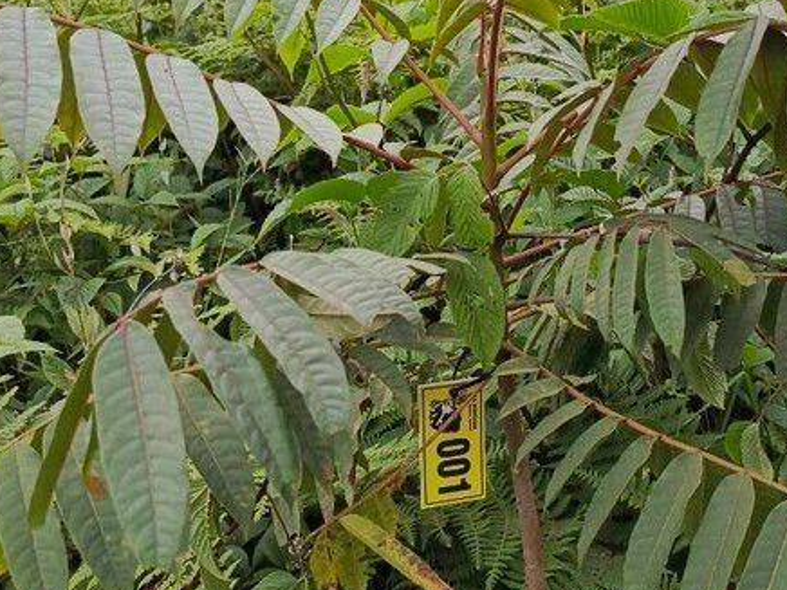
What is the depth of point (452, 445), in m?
0.98
